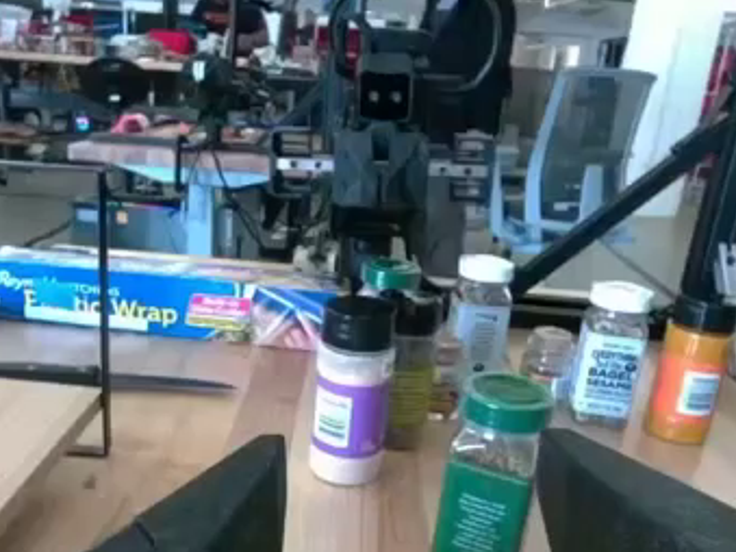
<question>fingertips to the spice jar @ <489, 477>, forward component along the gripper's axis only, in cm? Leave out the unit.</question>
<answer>18.6</answer>
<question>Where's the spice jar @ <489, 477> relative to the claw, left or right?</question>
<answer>right</answer>
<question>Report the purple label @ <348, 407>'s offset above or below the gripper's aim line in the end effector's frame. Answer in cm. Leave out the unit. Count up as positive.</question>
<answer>-12.5</answer>
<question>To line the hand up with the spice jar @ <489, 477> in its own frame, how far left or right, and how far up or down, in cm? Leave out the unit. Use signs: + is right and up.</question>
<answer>[5.7, -11.4]</answer>
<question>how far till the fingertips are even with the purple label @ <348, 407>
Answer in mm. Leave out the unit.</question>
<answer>283</answer>
